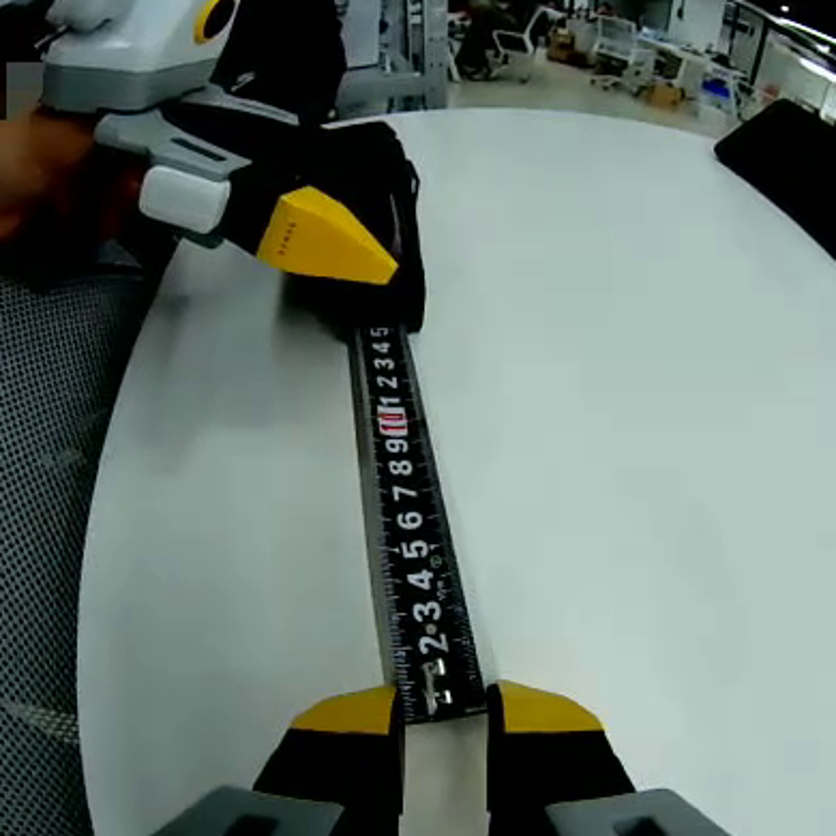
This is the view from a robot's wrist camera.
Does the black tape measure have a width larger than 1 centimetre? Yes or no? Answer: yes
